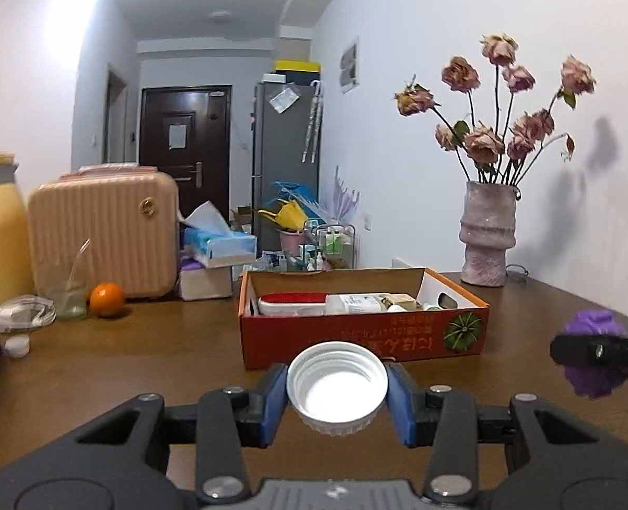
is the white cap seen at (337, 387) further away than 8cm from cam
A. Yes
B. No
A.
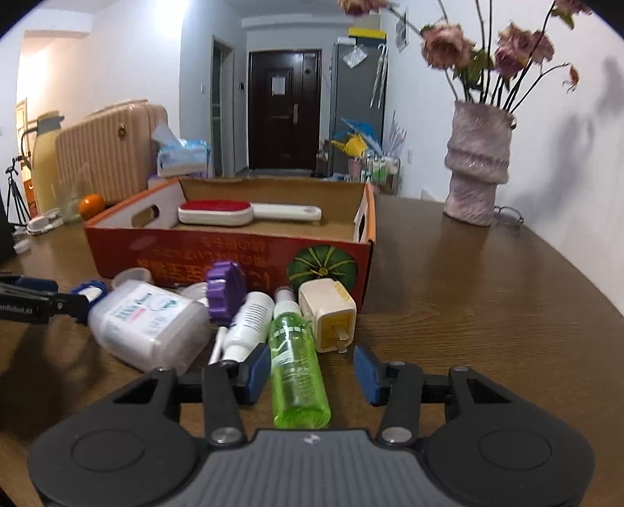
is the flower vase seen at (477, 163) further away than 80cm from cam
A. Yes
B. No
B.
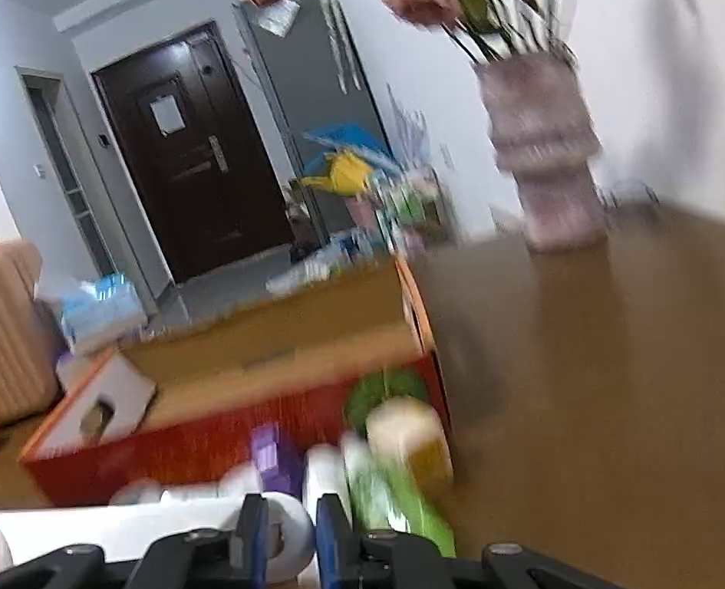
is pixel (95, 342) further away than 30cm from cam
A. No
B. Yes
B.
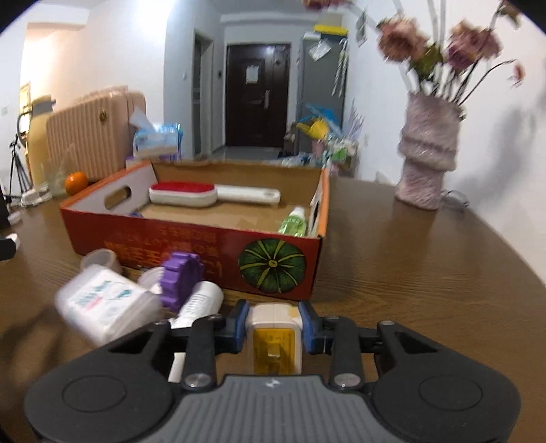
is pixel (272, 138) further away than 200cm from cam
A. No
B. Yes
B.
